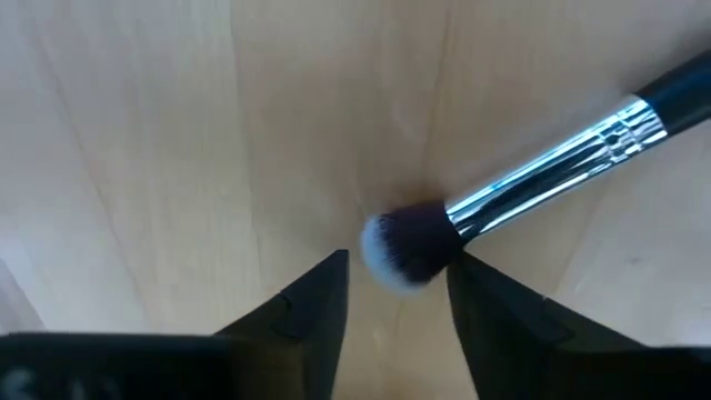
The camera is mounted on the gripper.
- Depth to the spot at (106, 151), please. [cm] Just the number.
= 10.1
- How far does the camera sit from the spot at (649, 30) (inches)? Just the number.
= 2.8
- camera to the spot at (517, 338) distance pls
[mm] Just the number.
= 64
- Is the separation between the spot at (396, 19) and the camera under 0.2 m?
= yes
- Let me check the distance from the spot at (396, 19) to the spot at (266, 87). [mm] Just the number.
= 34
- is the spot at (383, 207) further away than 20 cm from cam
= no
